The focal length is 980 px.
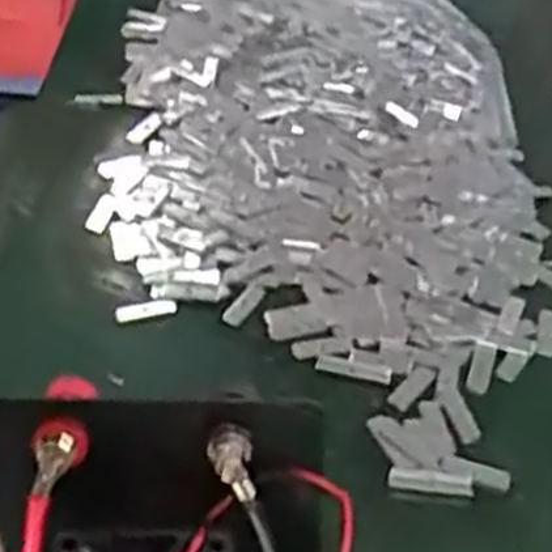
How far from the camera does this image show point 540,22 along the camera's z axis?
0.695 meters

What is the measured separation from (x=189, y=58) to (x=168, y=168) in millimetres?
89

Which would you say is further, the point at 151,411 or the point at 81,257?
the point at 81,257

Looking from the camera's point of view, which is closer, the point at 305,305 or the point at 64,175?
the point at 305,305

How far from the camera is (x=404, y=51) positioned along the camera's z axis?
21.92 inches

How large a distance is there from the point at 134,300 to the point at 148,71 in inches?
6.11

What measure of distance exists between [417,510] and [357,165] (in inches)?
7.25

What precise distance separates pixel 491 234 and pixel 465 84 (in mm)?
125

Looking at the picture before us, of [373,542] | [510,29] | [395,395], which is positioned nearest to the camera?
[373,542]

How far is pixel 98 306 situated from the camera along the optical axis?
0.419 m

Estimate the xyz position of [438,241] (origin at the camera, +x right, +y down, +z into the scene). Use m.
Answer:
(0.074, -0.016, 0.454)

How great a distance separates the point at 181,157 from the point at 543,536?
0.241 m

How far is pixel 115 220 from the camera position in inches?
17.62

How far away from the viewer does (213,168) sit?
47.7 cm

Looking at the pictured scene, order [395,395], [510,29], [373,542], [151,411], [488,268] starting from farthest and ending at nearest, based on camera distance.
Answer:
[510,29] → [488,268] → [395,395] → [373,542] → [151,411]

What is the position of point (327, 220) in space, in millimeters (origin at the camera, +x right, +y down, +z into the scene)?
(24, -26, 462)

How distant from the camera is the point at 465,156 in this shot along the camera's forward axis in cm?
49.4

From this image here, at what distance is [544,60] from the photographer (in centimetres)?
73.8

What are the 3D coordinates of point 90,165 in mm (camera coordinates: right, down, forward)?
(-90, -54, 476)

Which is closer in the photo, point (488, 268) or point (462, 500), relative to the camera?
point (462, 500)

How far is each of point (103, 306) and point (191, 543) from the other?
0.538 feet

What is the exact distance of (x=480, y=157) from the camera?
0.493m

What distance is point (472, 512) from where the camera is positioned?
0.363 metres
